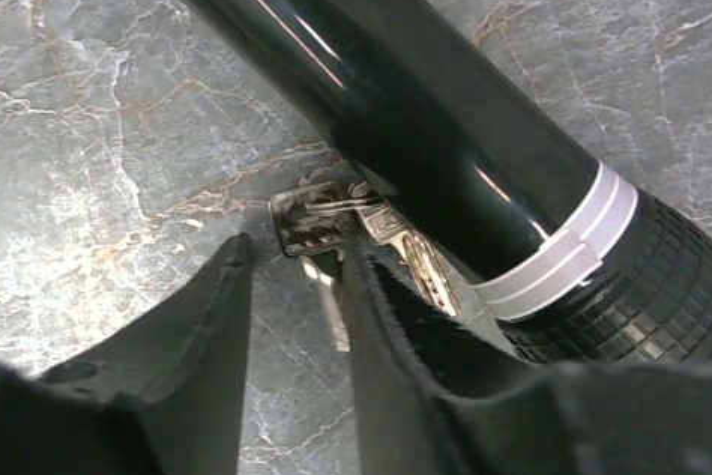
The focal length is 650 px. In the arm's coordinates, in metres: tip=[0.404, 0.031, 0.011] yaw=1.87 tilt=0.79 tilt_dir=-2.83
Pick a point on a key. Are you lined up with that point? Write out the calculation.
Key: at (427, 269)
Spot straight below the gripper: (298, 246)
Offset right in the picture: about 0.030 m
Offset up in the picture: about -0.006 m
Picture right, in the arm's axes = (cos(yaw), sin(yaw)) = (cos(1.87), sin(1.87)) = (-0.295, 0.956)
Picture up, in the arm's axes = (-sin(yaw), cos(yaw)) = (-0.956, -0.295)
Move = offset right * picture right + offset up * picture up = 0.030 * (-0.295, 0.956) + (-0.006) * (-0.956, -0.295) = (-0.003, 0.030) m
New position = tip + move = (0.404, 0.031) + (-0.003, 0.030) = (0.401, 0.061) m
Length of the move = sqrt((-0.003)^2 + 0.030^2) = 0.030 m
Lined up (within 0.02 m)? 0.030 >= 0.02, so no
